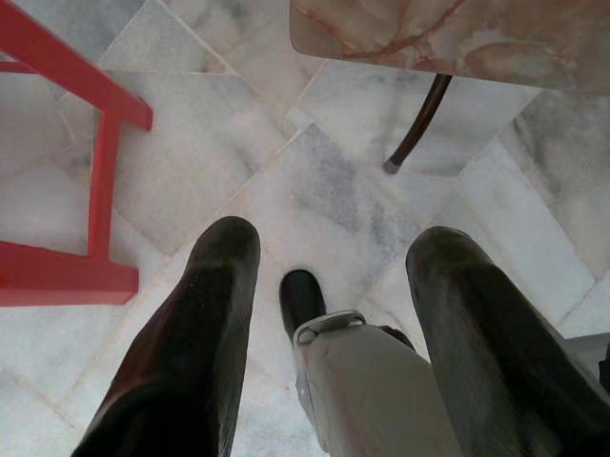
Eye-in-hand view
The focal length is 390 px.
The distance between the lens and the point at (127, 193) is 0.646 meters.
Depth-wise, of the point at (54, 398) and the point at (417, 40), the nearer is the point at (417, 40).
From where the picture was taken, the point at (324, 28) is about 0.371 meters away.
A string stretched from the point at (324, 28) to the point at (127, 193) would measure 0.442 meters.
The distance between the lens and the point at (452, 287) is 0.079 meters.
